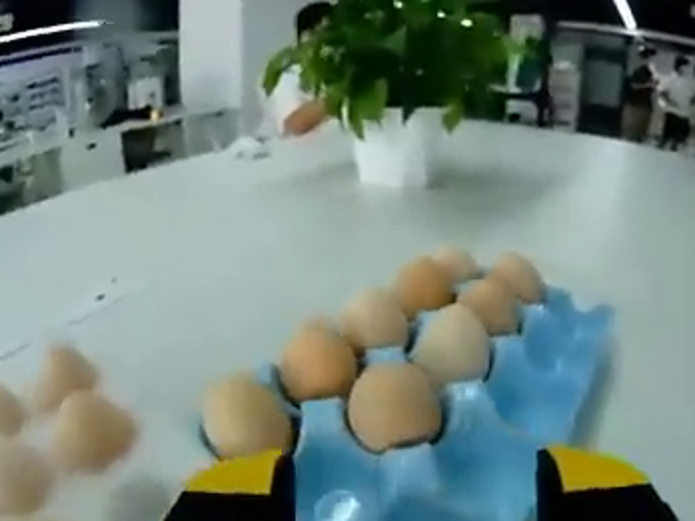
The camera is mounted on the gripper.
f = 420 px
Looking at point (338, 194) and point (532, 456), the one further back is point (338, 194).
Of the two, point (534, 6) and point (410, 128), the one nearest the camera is point (410, 128).
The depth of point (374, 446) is seventeen centimetres.
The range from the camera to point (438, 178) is seventy-two centimetres.
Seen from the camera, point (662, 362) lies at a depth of twenty-four centimetres.
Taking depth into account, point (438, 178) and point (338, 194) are nineteen centimetres apart.
